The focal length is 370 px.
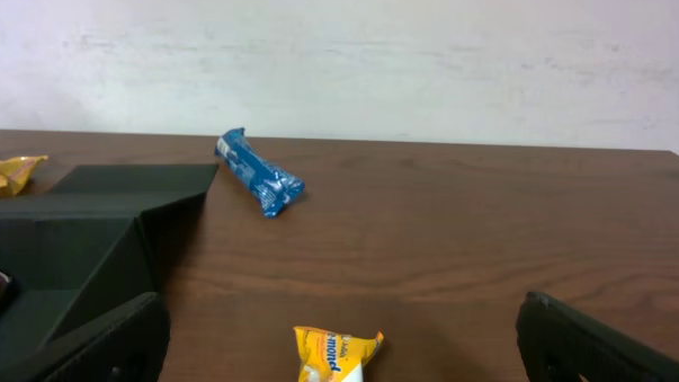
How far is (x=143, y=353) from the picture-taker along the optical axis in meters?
0.087

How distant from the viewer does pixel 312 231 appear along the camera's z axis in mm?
399

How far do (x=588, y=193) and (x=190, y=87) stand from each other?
1.970ft

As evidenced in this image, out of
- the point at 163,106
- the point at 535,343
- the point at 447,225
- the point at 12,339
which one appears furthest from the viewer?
the point at 163,106

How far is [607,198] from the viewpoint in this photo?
0.469m

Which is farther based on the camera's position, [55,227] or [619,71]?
[619,71]

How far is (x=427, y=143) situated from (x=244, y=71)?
1.034 ft

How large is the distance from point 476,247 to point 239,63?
0.431 meters

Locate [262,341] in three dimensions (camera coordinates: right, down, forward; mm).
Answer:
(-59, 115, 280)

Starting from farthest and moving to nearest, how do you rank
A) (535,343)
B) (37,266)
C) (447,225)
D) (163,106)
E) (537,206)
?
(163,106) → (537,206) → (447,225) → (37,266) → (535,343)

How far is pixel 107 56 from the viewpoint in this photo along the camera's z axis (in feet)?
1.841

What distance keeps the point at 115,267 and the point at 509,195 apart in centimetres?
43.8

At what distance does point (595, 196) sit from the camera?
474 mm

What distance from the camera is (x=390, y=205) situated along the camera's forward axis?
447 mm

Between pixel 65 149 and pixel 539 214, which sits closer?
pixel 539 214

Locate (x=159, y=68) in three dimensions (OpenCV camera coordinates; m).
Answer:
(-0.283, -0.193, 0.567)

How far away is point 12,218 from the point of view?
27.8 centimetres

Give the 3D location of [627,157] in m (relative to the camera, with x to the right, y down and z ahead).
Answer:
(0.460, -0.054, 0.579)

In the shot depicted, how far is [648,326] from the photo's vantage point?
0.300m

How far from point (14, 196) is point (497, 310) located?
1.813 ft

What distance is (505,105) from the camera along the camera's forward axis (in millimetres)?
577

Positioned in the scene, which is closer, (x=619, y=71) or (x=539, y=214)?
(x=539, y=214)

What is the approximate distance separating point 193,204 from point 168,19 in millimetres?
294
